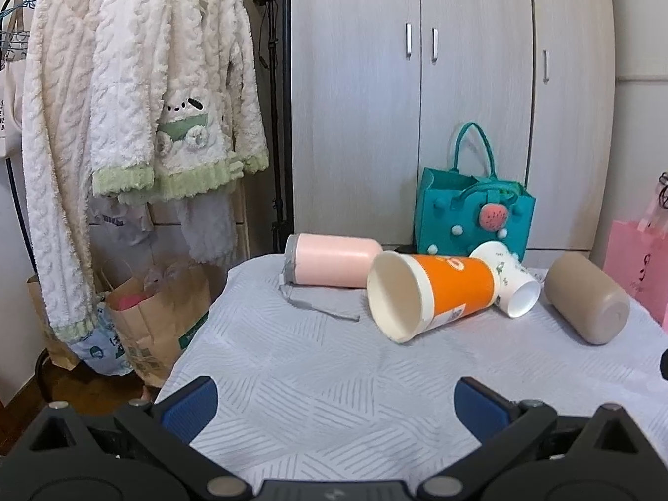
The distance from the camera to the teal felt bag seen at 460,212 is 0.847 m.
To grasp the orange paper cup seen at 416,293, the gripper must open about 0.073 m.
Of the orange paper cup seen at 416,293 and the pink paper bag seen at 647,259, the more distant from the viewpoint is the pink paper bag.
